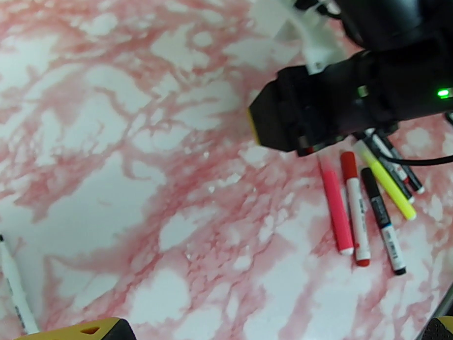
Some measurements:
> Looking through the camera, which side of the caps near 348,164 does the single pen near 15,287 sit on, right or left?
Left
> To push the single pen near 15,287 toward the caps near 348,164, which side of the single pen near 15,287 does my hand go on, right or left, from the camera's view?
Left
